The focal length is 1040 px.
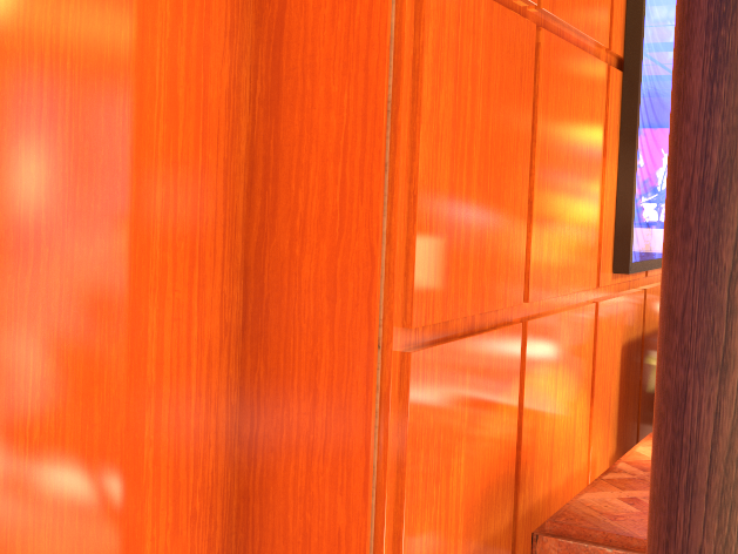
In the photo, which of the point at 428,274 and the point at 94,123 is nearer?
the point at 94,123

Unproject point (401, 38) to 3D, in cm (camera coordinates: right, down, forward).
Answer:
(7, -48, 211)

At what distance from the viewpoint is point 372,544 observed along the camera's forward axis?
2.19m

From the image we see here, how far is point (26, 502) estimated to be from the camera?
67.2 inches

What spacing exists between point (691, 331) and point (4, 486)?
1.61 meters

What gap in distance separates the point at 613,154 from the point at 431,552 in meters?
1.82

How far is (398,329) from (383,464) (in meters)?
0.28

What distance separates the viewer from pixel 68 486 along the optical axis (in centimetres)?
180

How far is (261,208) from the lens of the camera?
2239mm

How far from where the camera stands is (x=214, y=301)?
217 cm

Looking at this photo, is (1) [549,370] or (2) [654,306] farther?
(2) [654,306]

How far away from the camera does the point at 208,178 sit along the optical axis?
212 cm

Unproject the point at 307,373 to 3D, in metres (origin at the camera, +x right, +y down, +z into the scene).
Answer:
(-0.13, 0.21, 2.21)

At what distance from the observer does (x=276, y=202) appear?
2221mm

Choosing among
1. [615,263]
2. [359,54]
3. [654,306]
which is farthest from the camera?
[654,306]

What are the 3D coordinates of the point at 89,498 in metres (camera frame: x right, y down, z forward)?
(-0.50, 0.40, 1.85)

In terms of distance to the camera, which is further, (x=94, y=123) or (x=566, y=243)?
(x=566, y=243)

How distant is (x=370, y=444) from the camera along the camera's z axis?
2151 millimetres

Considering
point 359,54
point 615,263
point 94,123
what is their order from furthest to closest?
1. point 615,263
2. point 359,54
3. point 94,123

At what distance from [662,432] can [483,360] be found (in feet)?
7.81

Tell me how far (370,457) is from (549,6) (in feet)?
4.70

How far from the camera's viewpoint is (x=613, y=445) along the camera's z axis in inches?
156

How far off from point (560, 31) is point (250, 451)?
62.7 inches
